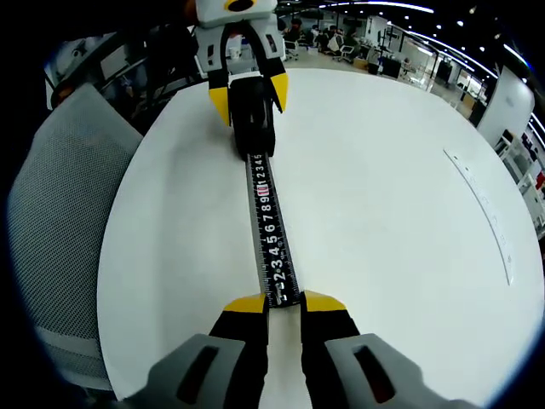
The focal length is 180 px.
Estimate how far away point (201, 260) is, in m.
0.142
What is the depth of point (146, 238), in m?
0.153
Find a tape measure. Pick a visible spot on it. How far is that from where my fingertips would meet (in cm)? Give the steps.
Where the fingertips would meet: at (284, 292), depth ≈ 12.5 cm
Tape measure: at (273, 257), depth ≈ 12.9 cm
Ahead = object depth - fingertip depth = 12.9 - 12.5 = 0.4 cm
Right of the fingertips ≈ -0.8 cm
Down from the fingertips ≈ -2.6 cm
Straight-line distance = sqrt(ahead^2 + right^2 + down^2) = sqrt(0.4^2 + (-0.8)^2 + (-2.6)^2) = 2.7 cm
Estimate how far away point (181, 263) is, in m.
0.140
